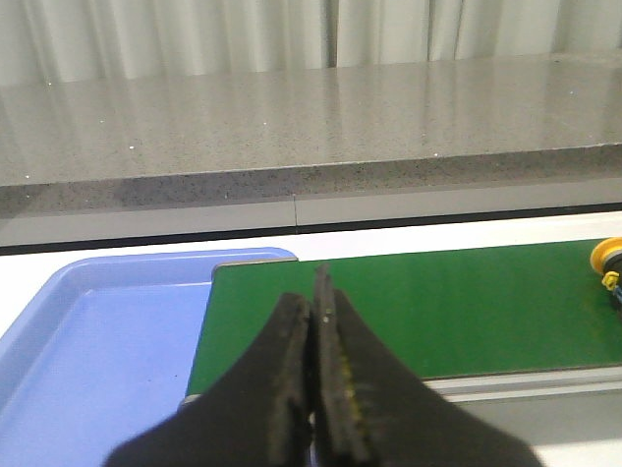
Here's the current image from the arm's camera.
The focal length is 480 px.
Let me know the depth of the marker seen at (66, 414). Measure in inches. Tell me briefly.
The camera can't see the marker from here.
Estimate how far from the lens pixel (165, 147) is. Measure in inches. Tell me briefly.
24.5 inches or so.
